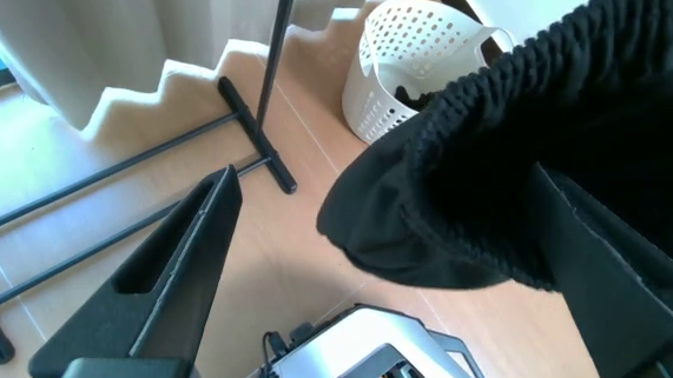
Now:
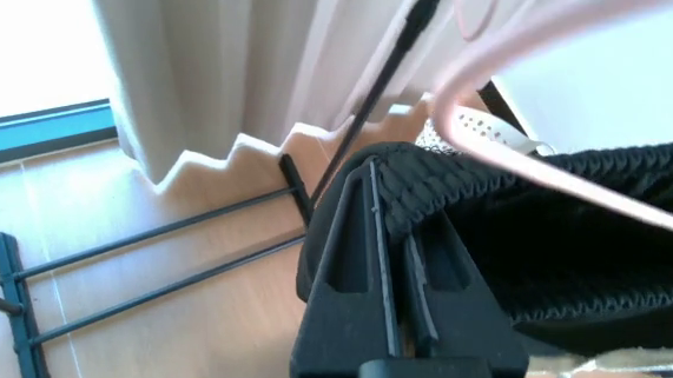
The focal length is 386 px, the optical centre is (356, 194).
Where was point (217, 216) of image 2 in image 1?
[158, 154]
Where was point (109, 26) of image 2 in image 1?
out of view
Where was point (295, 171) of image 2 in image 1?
[236, 94]
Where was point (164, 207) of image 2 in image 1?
[96, 152]
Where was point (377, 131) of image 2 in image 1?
[322, 40]
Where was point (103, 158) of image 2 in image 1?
[12, 106]
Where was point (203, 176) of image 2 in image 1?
[134, 113]
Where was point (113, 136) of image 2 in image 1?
[13, 81]
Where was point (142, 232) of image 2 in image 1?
[76, 182]
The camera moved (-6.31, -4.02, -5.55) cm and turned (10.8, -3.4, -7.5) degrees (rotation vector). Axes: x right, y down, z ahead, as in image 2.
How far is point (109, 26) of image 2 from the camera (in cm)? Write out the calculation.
In image 1: out of view, so can't triangulate
Depth by eye ≈ 61.3 cm
